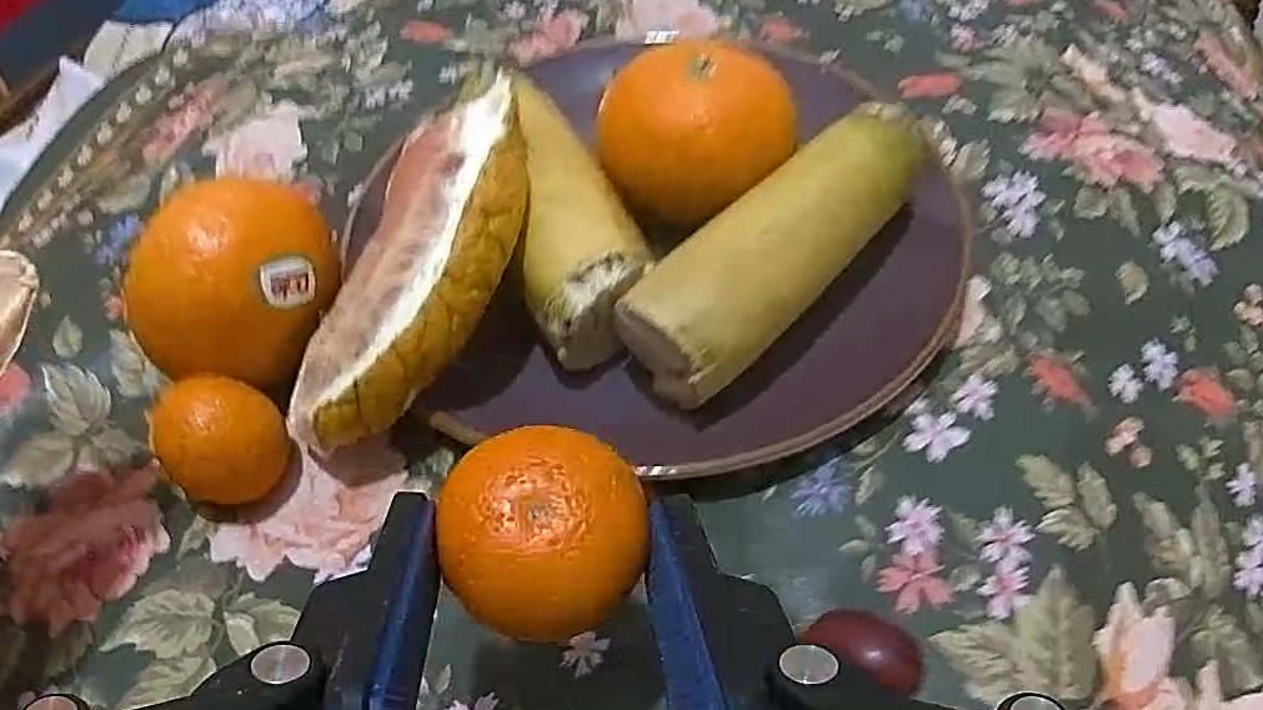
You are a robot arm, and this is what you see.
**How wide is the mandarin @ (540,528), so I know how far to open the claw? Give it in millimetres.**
Roughly 31 mm.

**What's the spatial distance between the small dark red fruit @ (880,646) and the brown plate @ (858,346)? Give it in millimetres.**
The distance is about 83 mm.

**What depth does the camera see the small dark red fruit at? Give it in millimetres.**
Its depth is about 130 mm.

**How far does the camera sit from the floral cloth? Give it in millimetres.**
149 mm from the camera.

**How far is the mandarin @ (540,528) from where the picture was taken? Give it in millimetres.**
The camera is 107 mm from the mandarin @ (540,528).

